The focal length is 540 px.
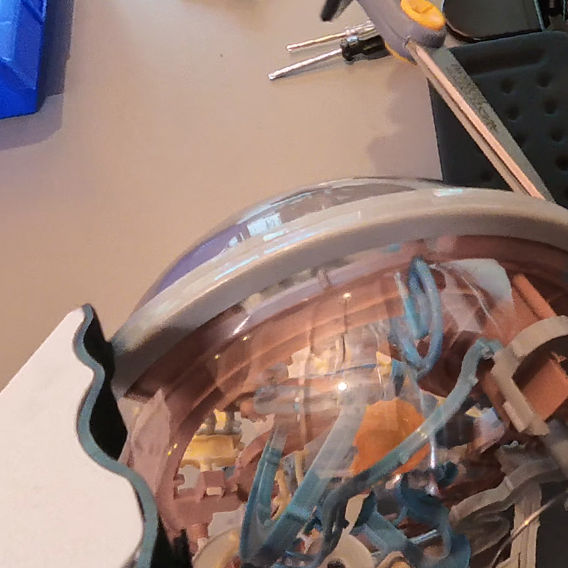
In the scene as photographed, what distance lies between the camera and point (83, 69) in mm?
473

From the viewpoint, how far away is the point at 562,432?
0.414 ft

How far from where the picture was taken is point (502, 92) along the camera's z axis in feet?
1.142

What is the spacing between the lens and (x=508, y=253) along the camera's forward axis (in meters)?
0.123

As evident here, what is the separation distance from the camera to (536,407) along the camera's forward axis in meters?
0.125

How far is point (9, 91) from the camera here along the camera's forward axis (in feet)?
1.441

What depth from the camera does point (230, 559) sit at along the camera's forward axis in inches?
5.23
